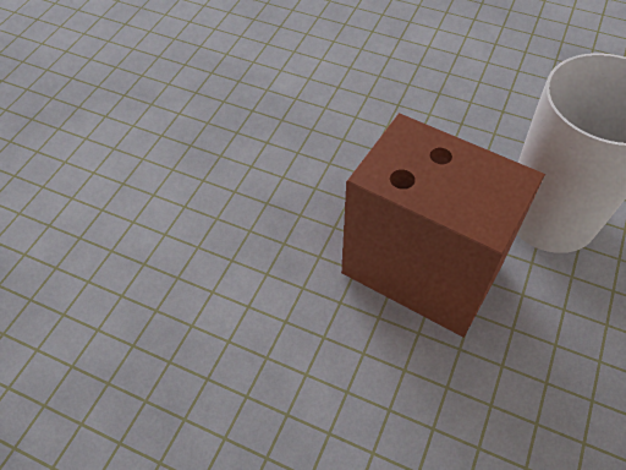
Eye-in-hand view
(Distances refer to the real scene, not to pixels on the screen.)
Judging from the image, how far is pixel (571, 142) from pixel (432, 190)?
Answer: ~6.2 centimeters
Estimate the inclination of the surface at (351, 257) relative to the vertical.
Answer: ~0°
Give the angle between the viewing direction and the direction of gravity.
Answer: ~34°
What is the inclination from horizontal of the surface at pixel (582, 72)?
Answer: ~89°
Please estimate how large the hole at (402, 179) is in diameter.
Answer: ~1.0 centimeters
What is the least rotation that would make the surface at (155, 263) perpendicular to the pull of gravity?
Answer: ~0°
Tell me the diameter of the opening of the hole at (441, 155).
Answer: ~0.9 centimeters
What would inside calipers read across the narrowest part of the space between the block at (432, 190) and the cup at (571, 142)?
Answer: ~1.8 centimeters
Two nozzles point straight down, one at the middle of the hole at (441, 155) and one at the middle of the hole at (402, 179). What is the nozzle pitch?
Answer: ~2.1 centimeters
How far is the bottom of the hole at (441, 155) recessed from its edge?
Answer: ~0.5 centimeters
